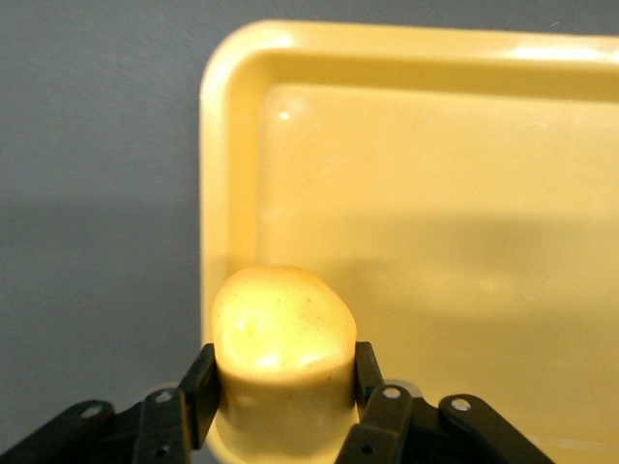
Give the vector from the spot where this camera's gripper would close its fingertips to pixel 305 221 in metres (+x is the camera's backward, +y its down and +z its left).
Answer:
(-0.060, -0.071, -0.006)

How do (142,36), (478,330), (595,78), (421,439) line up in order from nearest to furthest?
(421,439) → (595,78) → (142,36) → (478,330)

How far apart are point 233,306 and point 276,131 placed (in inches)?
4.42

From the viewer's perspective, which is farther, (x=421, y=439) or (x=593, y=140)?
(x=593, y=140)

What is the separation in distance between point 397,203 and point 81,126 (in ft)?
0.639

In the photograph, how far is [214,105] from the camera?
0.188m

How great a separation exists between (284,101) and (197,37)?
60mm

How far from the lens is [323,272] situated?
0.757 ft

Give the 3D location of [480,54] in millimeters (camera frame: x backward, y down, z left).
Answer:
(-184, -90, -83)

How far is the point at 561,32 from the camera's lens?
195 mm

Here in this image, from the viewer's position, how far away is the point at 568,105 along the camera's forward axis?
20.1 cm

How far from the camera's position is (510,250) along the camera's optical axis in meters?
0.221

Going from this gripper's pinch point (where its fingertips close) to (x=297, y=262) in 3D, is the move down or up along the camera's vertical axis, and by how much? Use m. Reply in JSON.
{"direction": "up", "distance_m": 0.046}

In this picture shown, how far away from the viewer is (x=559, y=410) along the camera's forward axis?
0.792ft

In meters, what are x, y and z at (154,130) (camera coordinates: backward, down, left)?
(-0.222, -0.063, 0.094)

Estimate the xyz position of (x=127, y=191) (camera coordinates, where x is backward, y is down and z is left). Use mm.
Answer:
(-232, -28, 115)

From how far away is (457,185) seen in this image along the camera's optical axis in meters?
0.214

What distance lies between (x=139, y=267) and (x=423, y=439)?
203 millimetres

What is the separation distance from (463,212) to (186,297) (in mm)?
181

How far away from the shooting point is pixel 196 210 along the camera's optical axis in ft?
0.758

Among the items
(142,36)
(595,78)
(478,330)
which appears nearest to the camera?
(595,78)

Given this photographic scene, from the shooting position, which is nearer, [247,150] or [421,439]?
[421,439]

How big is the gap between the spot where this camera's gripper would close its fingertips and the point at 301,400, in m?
0.030

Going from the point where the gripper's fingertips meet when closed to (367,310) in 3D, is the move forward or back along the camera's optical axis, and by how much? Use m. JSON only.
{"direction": "forward", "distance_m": 0.070}

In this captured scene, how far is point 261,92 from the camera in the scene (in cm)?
20.6
